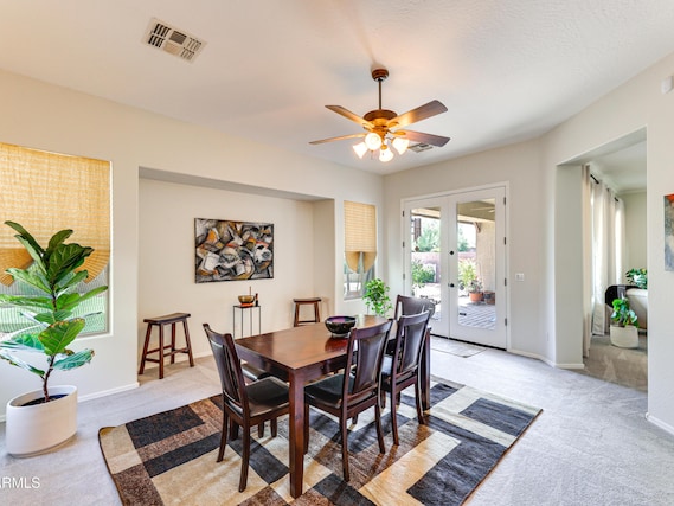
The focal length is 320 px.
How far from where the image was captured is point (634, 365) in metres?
3.90

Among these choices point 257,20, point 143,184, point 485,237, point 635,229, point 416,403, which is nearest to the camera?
point 257,20

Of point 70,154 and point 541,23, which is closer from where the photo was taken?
point 541,23

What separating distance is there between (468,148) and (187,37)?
3792mm

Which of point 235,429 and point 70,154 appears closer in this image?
point 235,429

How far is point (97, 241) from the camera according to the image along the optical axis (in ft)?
10.2

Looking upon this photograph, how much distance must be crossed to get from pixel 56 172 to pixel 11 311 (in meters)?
1.29

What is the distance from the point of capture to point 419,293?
556 centimetres

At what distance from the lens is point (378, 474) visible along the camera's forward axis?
2.01 meters

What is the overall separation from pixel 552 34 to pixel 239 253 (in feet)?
13.6

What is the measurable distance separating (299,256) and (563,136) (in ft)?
13.1

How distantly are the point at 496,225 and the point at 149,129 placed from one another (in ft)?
15.2

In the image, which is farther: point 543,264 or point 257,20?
point 543,264

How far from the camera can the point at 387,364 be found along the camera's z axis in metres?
2.75

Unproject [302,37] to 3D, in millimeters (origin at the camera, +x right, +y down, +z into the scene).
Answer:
(-244, -1532, 2250)

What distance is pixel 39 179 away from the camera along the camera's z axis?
111 inches

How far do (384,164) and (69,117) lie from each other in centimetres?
414

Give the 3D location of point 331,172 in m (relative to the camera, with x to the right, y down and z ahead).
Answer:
(-0.10, -1.32, 5.19)

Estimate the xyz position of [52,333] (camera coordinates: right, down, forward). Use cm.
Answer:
(-200, 57, 221)

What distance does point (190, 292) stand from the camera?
4.27 meters

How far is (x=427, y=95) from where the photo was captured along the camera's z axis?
10.0 ft

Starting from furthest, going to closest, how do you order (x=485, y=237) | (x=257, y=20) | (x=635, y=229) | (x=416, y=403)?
(x=635, y=229)
(x=485, y=237)
(x=416, y=403)
(x=257, y=20)

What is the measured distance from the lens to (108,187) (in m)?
3.17
